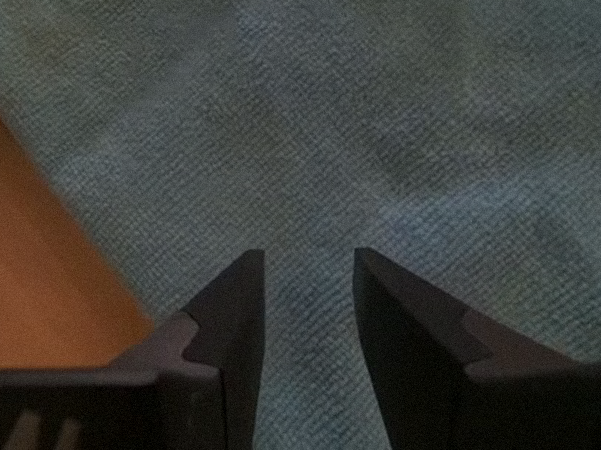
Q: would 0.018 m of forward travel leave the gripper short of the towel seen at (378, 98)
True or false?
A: True.
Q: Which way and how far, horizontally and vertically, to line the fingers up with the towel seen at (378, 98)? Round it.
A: Relative to where the gripper currently aims, the towel seen at (378, 98) lies 0.02 m to the right and 0.03 m up.
